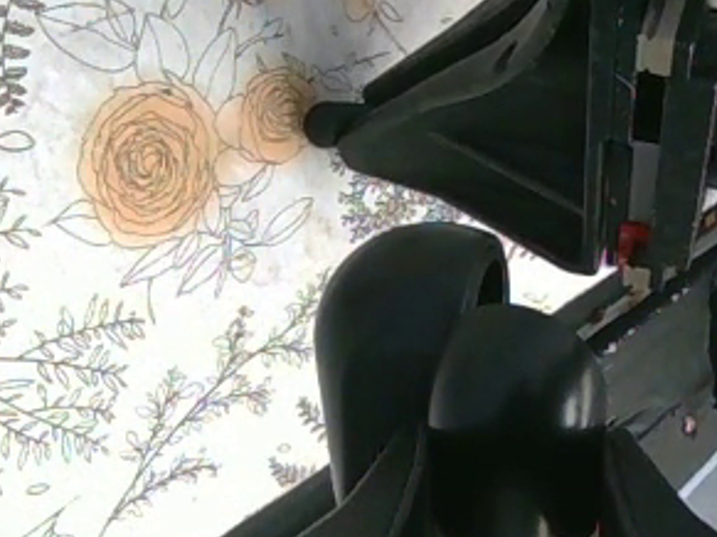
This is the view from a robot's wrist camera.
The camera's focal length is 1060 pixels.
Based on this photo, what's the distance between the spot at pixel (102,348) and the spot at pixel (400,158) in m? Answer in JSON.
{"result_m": 0.091}
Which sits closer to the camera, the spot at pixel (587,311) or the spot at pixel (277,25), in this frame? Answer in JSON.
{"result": "spot at pixel (277,25)"}
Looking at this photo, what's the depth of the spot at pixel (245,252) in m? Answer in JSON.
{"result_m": 0.300}
